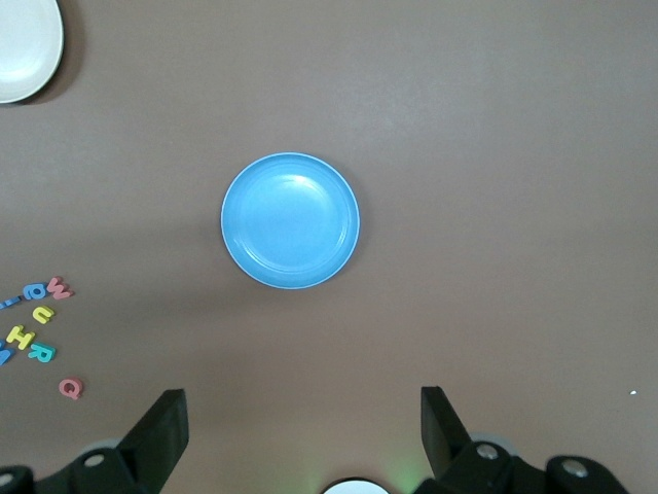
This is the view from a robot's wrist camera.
Question: Farther one, pixel (337, 22) or pixel (531, 444)? Answer in a sentence.
Answer: Between pixel (337, 22) and pixel (531, 444), the more distant from the lens is pixel (531, 444).

Question: please estimate depth for the blue plate at (291, 221)
(Unit: centimeters) Answer in a sentence.
Answer: The blue plate at (291, 221) is at a depth of 58.8 centimeters.

Question: I'd like the distance from the camera to the beige plate at (22, 46). (Unit: centimeters) Answer in a sentence.
Answer: Seen from the camera, the beige plate at (22, 46) lies at a depth of 52.7 centimeters.

Question: what is distance of pixel (84, 235) to the camera
(Unit: centimeters) Answer in a sentence.
Answer: The range from the camera to pixel (84, 235) is 59.2 centimeters.

Question: What's the camera's distance to pixel (439, 145), in centimeters? Answer in a sentence.
Answer: Pixel (439, 145) lies at roughly 57.2 centimeters from the camera.

Question: Along the viewing direction, how far away is pixel (466, 161), in centimeters? Answer in a sentence.
Answer: The estimated depth of pixel (466, 161) from the camera is 57.7 centimeters.

